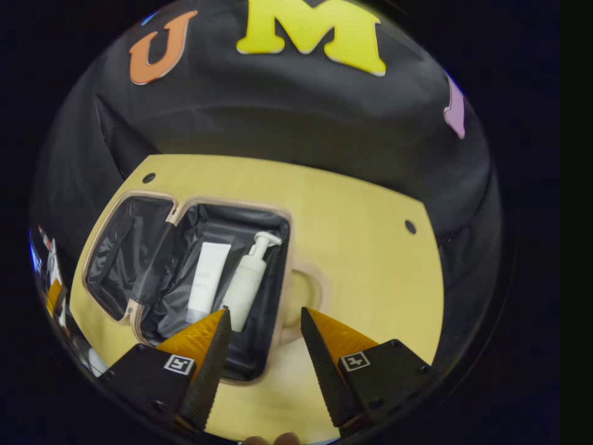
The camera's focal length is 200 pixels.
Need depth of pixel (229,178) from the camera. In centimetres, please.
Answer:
50.6 centimetres
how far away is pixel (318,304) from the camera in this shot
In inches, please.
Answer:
13.2 inches
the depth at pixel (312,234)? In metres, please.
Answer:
0.437 metres
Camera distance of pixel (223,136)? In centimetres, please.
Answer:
45.5 centimetres
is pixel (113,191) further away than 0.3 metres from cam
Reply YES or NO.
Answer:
YES
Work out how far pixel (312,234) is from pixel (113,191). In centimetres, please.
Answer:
64.7 centimetres
